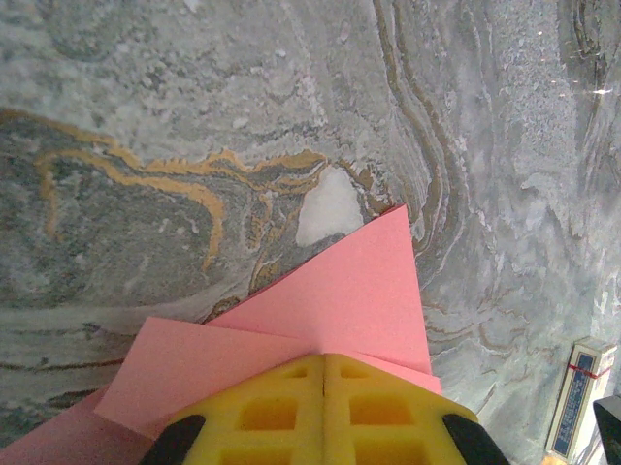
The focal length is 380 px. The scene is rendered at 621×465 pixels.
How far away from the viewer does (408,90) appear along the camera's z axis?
0.096 metres

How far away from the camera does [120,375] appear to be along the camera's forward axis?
0.060m

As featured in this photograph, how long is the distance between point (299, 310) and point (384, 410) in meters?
0.026

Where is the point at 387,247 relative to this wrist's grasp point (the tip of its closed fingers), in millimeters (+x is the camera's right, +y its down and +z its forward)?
(18, -31, 7)

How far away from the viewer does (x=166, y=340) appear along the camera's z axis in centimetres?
6.4

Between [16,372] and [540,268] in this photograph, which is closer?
[16,372]

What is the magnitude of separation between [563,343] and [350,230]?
0.832 ft

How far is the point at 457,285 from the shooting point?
0.136m

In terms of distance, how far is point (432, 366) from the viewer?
13.6 centimetres

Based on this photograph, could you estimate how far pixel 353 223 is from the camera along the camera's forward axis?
0.303 ft

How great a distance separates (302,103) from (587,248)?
263mm

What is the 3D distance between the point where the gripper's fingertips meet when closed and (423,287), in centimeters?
4.7

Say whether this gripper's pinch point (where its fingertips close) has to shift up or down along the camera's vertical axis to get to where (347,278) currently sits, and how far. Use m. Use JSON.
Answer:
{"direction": "up", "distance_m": 0.024}

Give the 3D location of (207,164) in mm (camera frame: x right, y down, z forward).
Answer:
(-18, -12, 64)

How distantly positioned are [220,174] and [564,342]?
29.3 centimetres

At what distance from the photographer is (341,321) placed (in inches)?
3.60

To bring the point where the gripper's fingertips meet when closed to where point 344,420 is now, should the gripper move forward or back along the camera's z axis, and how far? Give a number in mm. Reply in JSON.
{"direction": "back", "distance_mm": 32}

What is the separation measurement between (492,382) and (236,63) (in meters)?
0.185

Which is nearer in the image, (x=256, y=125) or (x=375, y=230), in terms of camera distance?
(x=256, y=125)

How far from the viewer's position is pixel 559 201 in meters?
0.196

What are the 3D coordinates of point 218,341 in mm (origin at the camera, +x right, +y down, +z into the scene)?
(-18, 20, 70)

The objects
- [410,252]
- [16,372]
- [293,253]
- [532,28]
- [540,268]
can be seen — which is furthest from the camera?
[540,268]

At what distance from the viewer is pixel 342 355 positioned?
8.8 cm

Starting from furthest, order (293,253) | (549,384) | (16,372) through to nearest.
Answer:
(549,384), (293,253), (16,372)

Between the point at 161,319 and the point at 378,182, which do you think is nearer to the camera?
the point at 161,319

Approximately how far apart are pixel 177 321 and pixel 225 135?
33 millimetres

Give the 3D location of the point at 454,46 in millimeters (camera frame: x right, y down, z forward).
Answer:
(39, -52, 106)
